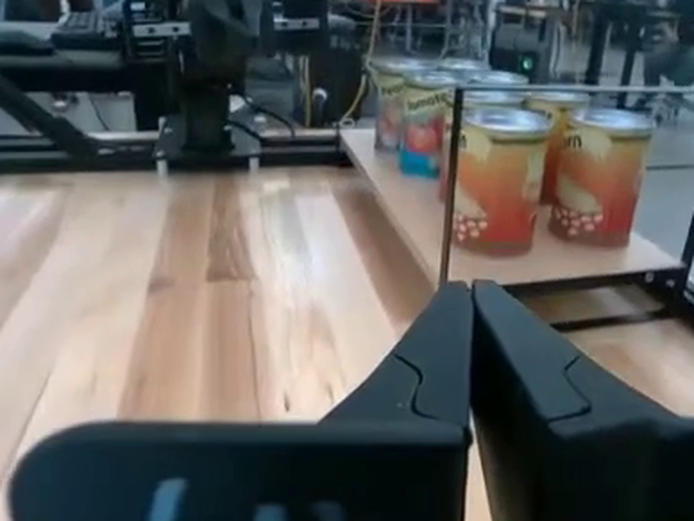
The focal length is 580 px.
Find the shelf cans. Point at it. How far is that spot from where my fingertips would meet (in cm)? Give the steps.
Where the fingertips would meet: at (464, 311), depth: about 10.9 cm
Shelf cans: at (501, 178), depth: about 41.4 cm
Ahead = object depth - fingertip depth = 41.4 - 10.9 = 30.5 cm
Right of the fingertips: about 5.6 cm
Down from the fingertips: about -4.2 cm
Straight-line distance = sqrt(ahead^2 + right^2 + down^2) = sqrt(30.5^2 + 5.6^2 + (-4.2)^2) = 31.3 cm
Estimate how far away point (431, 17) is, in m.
3.958
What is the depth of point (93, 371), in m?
0.359
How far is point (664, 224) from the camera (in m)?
2.762
